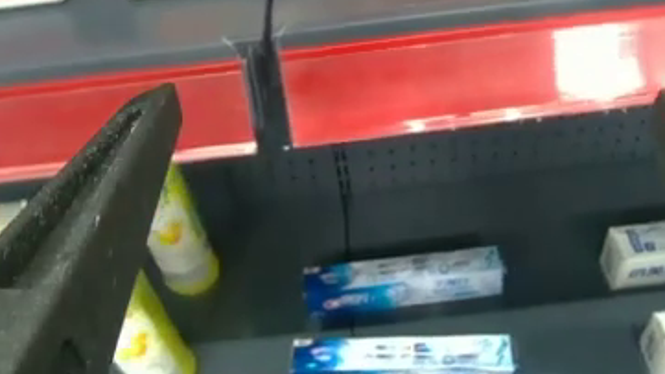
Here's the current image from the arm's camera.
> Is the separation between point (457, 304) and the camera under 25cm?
No.
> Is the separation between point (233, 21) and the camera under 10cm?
No.
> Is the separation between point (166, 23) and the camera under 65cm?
Yes.
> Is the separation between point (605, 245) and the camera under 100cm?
Yes.
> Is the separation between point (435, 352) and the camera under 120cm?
Yes.
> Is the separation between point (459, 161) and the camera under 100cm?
Yes.
